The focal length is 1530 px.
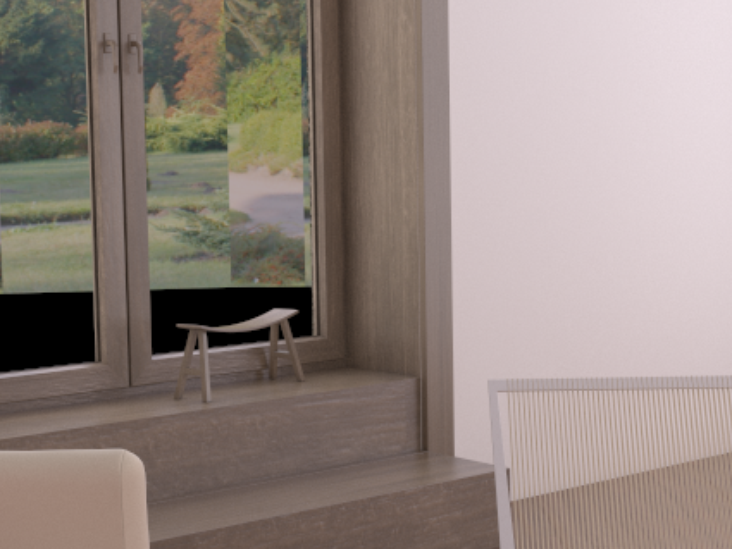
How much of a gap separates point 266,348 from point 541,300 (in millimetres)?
1017

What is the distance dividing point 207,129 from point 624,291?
1.75m

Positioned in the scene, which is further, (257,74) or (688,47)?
(688,47)

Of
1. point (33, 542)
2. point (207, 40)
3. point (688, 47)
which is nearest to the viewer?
point (33, 542)

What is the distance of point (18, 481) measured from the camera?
7.93ft

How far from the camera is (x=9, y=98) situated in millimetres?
4409

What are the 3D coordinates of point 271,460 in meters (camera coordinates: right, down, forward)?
(-0.29, 0.57, 4.65)

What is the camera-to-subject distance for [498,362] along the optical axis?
5.27 m

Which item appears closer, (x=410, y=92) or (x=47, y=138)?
(x=47, y=138)

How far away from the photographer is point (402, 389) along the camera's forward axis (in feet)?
16.4

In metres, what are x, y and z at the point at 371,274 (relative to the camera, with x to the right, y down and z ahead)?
(0.02, 0.00, 5.19)

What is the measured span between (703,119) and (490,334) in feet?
4.49

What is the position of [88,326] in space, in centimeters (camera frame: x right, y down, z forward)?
(-85, 16, 462)

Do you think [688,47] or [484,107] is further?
[688,47]

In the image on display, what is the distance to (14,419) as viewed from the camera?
171 inches

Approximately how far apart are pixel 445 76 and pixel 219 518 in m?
1.70

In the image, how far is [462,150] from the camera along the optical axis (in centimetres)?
511

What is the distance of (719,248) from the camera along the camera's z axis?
6045mm

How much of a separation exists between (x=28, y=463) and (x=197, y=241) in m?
2.48

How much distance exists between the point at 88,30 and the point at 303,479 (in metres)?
1.51

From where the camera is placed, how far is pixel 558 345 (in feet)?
17.9

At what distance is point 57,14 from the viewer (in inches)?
177

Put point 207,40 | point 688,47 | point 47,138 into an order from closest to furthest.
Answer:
point 47,138, point 207,40, point 688,47
